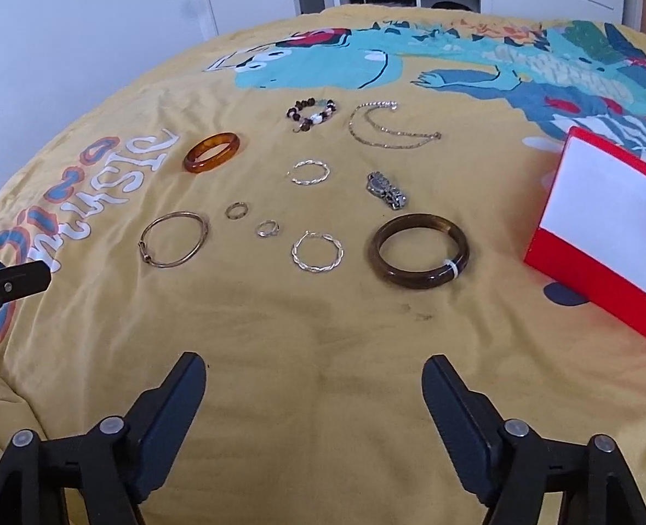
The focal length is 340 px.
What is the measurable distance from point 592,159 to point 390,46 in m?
0.493

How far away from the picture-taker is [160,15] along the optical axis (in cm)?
156.6

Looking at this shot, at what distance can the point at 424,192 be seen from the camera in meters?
0.288

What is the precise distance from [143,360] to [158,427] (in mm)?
160

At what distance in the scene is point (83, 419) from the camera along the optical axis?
173 millimetres

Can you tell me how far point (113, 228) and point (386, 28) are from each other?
0.765m

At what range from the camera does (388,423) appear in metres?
0.167

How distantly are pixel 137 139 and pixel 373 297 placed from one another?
1.496 feet

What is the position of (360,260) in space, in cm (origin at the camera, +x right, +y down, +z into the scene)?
(2.8, -0.2, 24.8)

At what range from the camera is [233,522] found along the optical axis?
135mm

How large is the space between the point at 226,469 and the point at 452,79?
22.18 inches

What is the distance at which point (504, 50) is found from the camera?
56.0 centimetres

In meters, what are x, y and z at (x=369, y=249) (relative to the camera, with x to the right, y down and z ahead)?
(0.035, -0.010, 0.253)

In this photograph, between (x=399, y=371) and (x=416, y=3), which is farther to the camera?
(x=416, y=3)

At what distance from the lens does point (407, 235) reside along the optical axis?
256mm

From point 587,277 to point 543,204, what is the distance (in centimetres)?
10.0

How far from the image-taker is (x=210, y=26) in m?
1.912

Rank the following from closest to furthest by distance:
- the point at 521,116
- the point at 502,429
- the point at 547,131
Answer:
1. the point at 502,429
2. the point at 547,131
3. the point at 521,116

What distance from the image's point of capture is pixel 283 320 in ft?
0.720

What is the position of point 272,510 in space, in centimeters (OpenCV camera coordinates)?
(-2.5, 12.9, 14.0)

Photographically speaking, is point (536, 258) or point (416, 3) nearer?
point (536, 258)

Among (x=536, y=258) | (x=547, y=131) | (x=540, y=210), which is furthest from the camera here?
(x=547, y=131)

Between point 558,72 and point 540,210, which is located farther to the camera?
point 558,72
